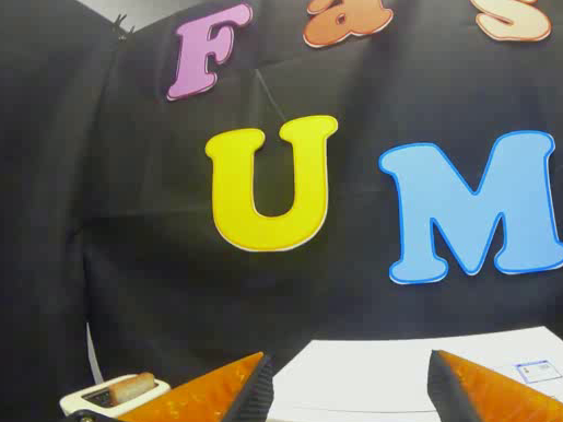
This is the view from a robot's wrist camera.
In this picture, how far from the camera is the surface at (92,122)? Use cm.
95.2 cm
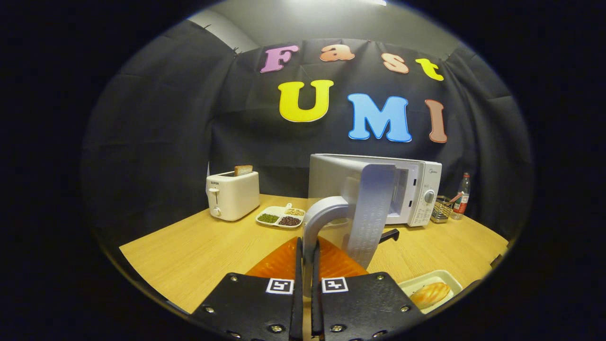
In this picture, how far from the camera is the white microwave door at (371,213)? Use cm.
10.9 cm
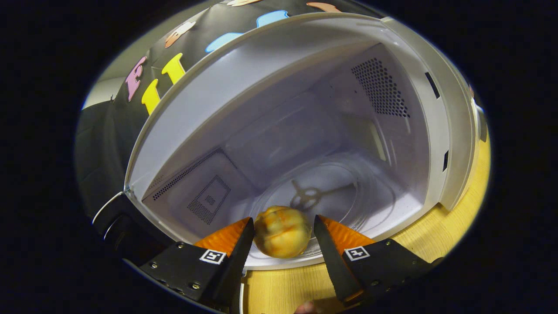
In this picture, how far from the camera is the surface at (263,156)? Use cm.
28.8 cm
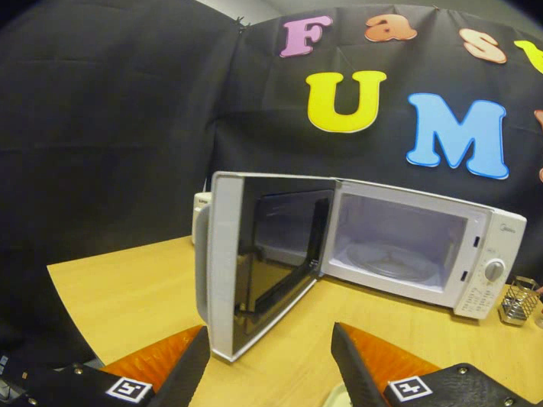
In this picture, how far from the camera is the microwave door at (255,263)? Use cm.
23.4 cm
